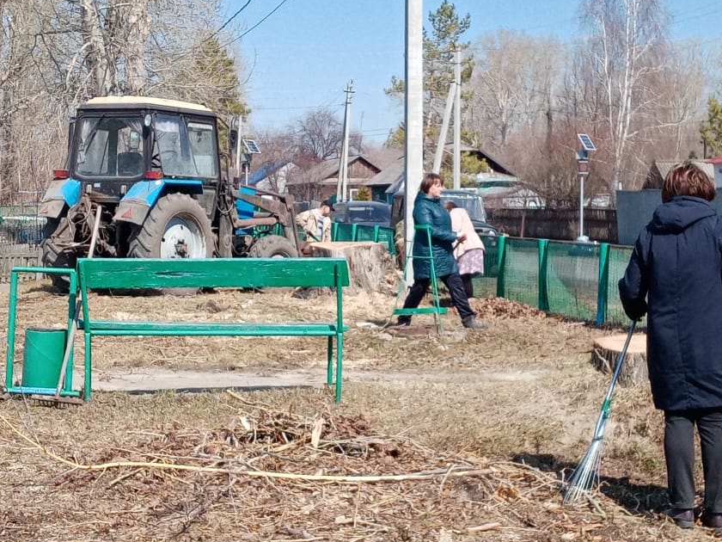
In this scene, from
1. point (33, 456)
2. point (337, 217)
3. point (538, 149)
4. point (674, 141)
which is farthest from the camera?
point (674, 141)

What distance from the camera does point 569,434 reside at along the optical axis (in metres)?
6.71

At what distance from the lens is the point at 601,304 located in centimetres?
1286

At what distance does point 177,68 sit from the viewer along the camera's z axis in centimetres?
2530

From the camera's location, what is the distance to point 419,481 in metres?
5.80

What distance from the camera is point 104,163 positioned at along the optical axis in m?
16.4

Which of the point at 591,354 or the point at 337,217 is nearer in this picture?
the point at 591,354

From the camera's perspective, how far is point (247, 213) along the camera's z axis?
18.1 m

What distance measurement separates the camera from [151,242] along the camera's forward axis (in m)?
15.1

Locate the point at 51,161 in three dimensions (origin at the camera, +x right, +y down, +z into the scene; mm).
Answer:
(-11680, -4133, 42599)

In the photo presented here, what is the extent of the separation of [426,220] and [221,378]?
364 cm

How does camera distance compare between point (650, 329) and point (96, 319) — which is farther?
point (96, 319)

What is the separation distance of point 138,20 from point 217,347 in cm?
1519

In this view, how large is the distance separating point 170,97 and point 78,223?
1005cm

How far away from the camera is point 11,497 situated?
562 centimetres

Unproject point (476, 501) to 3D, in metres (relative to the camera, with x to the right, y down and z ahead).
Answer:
(0.56, 1.12, 5.48)

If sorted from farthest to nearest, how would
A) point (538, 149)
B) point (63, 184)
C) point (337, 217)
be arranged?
point (538, 149), point (337, 217), point (63, 184)

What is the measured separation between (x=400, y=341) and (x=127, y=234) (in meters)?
5.91

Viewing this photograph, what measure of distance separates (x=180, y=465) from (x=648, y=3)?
4940 centimetres

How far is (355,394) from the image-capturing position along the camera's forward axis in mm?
8374

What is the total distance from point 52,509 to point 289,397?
280 cm

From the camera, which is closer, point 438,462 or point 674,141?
point 438,462

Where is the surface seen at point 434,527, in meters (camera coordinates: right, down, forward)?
(0.33, 1.16, 5.12)
